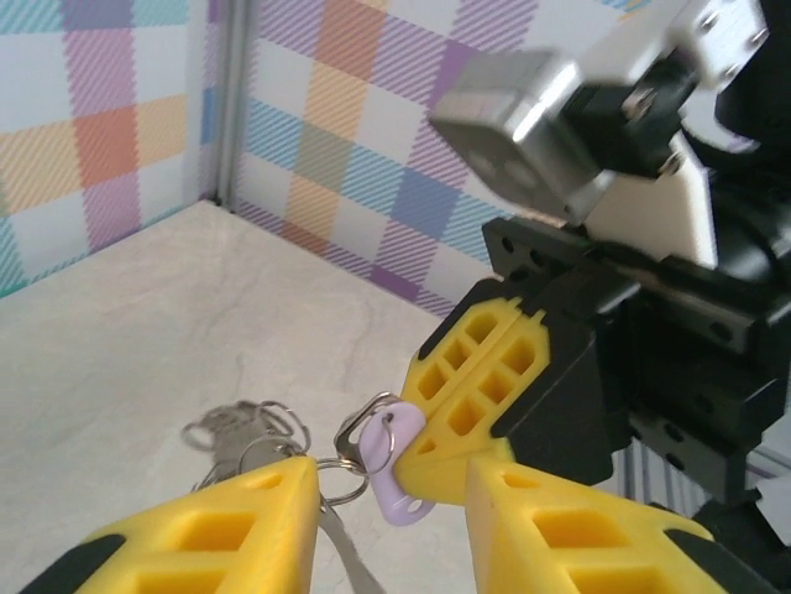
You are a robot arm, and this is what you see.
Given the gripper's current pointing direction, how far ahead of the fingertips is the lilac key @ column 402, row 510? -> about 0.040 m
